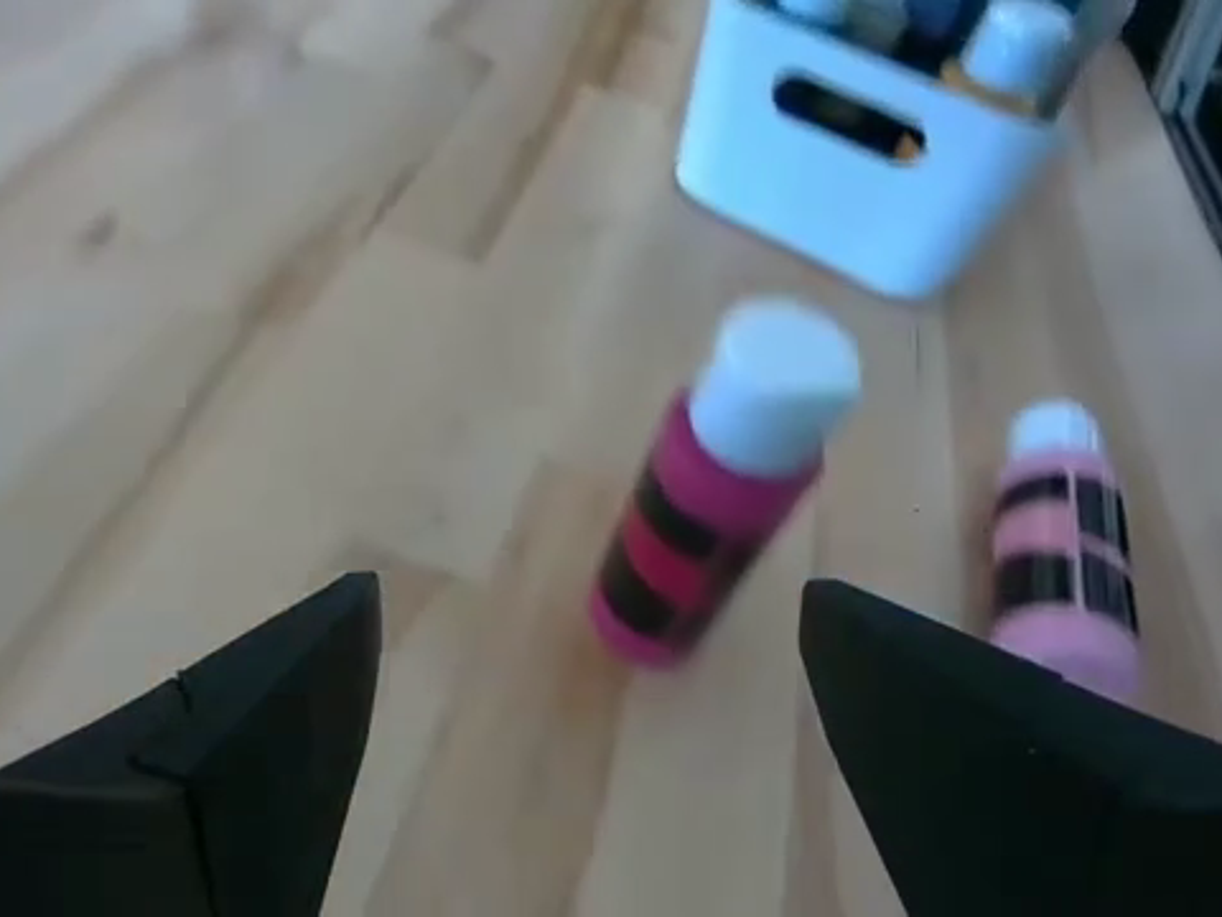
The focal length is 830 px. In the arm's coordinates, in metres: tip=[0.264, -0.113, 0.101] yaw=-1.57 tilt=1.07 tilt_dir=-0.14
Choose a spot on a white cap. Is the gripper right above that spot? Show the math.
White cap: pixel (780, 380)
Spot straight below the gripper: (457, 838)
Offset right in the image: about 0.037 m
Offset up in the image: about 0.051 m
Image right, in the arm's axes = (cos(yaw), sin(yaw)) = (cos(-1.57), sin(-1.57)) = (0.001, -1.000)
Image up, in the arm's axes = (-sin(yaw), cos(yaw)) = (1.000, 0.001)
Move = offset right * image right + offset up * image up = 0.037 * (0.001, -1.000) + 0.051 * (1.000, 0.001) = (0.051, -0.037) m
Target = tip + move = (0.264, -0.113) + (0.051, -0.037) = (0.315, -0.150) m
Distance to move = sqrt(0.051^2 + (-0.037)^2) = 0.063 m
Lined up (within 0.02 m)? 0.063 >= 0.02, so no
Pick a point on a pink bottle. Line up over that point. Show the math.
Pink bottle: pixel (734, 459)
Spot straight below the gripper: (457, 838)
Offset right in the image: about 0.036 m
Offset up in the image: about 0.048 m
Image right, in the arm's axes = (cos(yaw), sin(yaw)) = (cos(-1.57), sin(-1.57)) = (0.001, -1.000)
Image up, in the arm's axes = (-sin(yaw), cos(yaw)) = (1.000, 0.001)
Move = offset right * image right + offset up * image up = 0.036 * (0.001, -1.000) + 0.048 * (1.000, 0.001) = (0.048, -0.036) m
Target = tip + move = (0.264, -0.113) + (0.048, -0.036) = (0.312, -0.149) m
Distance to move = sqrt(0.048^2 + (-0.036)^2) = 0.060 m
Lined up before moving (within 0.02 m)? 0.060 >= 0.02, so no
